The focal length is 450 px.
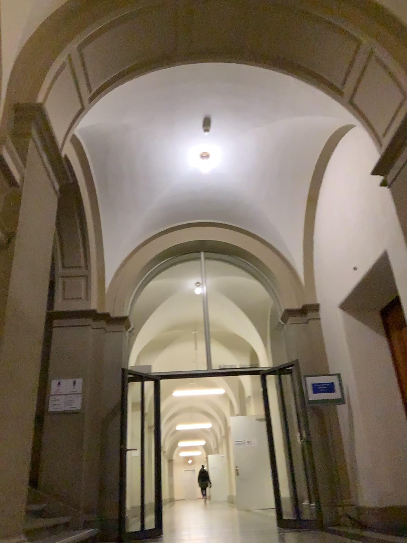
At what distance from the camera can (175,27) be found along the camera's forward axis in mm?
4297

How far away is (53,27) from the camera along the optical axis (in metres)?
3.55

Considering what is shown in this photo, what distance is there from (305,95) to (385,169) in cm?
147

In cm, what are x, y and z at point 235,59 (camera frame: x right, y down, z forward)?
(33, -207, 453)

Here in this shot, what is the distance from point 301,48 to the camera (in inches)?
169

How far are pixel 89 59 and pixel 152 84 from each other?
1.05 meters

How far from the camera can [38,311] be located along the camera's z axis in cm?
308

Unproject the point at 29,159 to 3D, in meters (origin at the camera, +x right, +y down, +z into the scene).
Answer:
(-1.19, -0.74, 3.12)

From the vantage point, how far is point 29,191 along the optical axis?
3.06 metres

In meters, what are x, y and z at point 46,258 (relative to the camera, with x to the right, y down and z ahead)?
(-1.17, -0.05, 3.38)

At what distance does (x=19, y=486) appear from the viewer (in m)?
2.57

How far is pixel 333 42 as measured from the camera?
13.3ft

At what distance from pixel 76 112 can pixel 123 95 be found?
2.99 ft

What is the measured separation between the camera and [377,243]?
486cm

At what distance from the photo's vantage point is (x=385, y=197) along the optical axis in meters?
4.69

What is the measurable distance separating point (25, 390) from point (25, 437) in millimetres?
268
